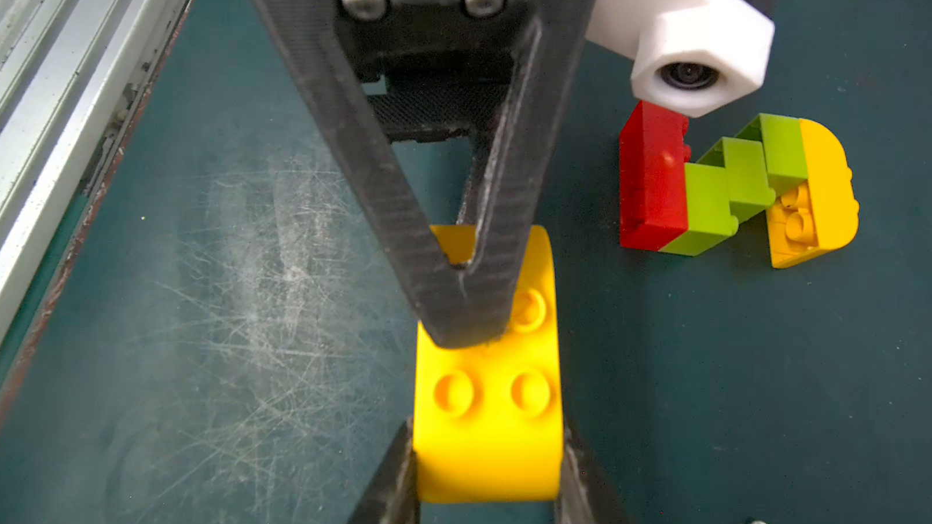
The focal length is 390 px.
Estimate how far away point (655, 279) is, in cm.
19.8
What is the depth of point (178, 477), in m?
0.16
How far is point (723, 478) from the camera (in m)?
0.17
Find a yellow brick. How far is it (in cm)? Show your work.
Position in the image: (484, 411)
Edge pixels: (416, 366), (559, 363)
Span in pixels = √((559 − 416)² + (366 − 363)²) = 143 px
Real span ≈ 3.2 cm
Distance = focal length × real span ÷ span in pixels = 390 × 3.2 ÷ 143 = 8.7 cm
